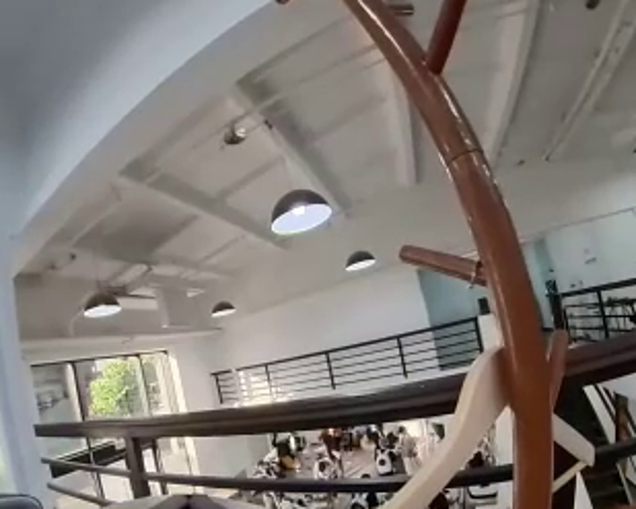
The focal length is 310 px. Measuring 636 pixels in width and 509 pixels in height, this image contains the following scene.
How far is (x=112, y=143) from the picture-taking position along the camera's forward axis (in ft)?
3.796

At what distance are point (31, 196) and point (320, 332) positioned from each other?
5.596 metres

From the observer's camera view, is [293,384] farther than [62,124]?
Yes

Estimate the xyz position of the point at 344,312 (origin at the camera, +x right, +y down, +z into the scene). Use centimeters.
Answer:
(54.0, 109.0, 622.6)

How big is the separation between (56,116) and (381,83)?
11.813 feet

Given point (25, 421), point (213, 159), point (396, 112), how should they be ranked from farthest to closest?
1. point (396, 112)
2. point (213, 159)
3. point (25, 421)

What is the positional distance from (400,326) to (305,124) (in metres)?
3.814

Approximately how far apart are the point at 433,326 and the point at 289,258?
9.932 feet

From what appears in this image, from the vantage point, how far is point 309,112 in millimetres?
3992

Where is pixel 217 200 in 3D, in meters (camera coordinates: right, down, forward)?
(-1.468, -0.860, 4.667)

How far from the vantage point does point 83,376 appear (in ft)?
13.270

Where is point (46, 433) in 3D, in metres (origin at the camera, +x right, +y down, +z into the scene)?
(-1.442, 0.946, 1.049)

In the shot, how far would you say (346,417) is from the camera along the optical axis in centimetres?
73.6

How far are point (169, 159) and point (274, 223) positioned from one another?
175.7cm

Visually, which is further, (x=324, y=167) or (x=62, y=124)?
(x=324, y=167)

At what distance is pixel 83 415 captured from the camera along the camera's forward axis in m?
3.742

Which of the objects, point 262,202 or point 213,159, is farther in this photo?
point 262,202

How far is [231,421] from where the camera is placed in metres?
0.828

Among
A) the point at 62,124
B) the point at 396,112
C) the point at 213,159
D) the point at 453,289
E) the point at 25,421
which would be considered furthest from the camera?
the point at 453,289

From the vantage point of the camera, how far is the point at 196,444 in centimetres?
556.6

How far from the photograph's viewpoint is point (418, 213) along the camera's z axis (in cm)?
615.3

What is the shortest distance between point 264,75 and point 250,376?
5.650 meters

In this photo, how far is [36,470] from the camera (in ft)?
2.779
